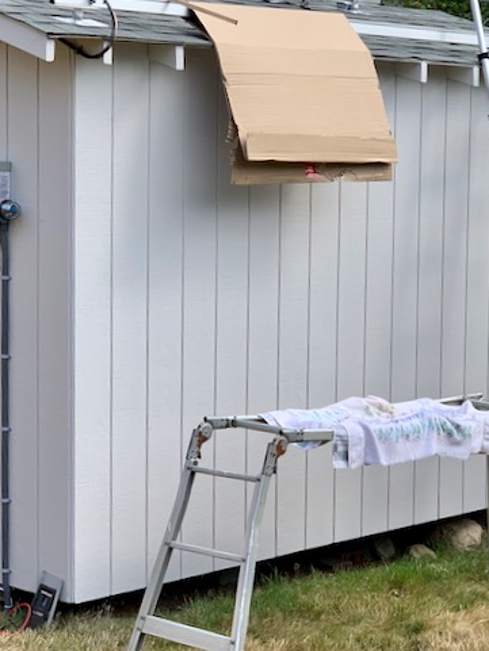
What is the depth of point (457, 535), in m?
6.918
